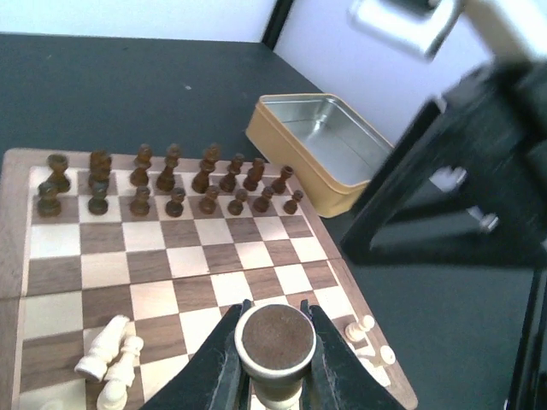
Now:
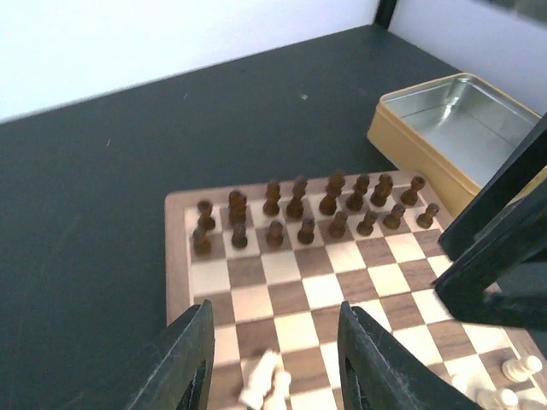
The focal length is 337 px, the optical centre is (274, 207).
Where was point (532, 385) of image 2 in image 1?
[366, 344]
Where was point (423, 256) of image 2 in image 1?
[287, 237]
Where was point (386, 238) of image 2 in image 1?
[255, 219]
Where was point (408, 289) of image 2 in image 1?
[272, 264]
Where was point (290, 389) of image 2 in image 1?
[141, 355]
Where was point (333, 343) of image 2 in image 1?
[194, 311]
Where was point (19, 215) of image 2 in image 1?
out of view
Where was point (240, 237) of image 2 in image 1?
[99, 199]
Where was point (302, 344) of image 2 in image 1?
[159, 312]
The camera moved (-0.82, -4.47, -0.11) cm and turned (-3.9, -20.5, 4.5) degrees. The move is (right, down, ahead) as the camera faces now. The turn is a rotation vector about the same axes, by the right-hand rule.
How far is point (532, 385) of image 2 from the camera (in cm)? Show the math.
Match in image 1: (366, 344)
Lens distortion: small
Corrected for the turn = (366, 344) rotated by (3.9, 20.5, -4.5) degrees = (524, 327)
Shift in y = 327 - 385 = -58 px
Pixels from centre = 327 - 207 = 120 px
Depth = (focal length * move down - pixels from centre * move ahead) / shift = (337 * (-4.47) - 120 * (-0.11)) / (-58) = (-1506.39 - (-13.2)) / (-58) = -1493.19 / (-58) = 25.7 cm
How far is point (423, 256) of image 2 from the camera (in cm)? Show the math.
Match in image 1: (287, 237)
Lens distortion: small
Corrected for the turn = (287, 237) rotated by (3.9, 20.5, -4.5) degrees = (416, 209)
Shift in y = 209 - 256 = -47 px
Pixels from centre = 209 - 207 = 2 px
Depth = (focal length * move down - pixels from centre * move ahead) / shift = (337 * (-4.47) - 2 * (-0.11)) / (-47) = (-1506.39 - (-0.22)) / (-47) = -1506.17 / (-47) = 32.0 cm
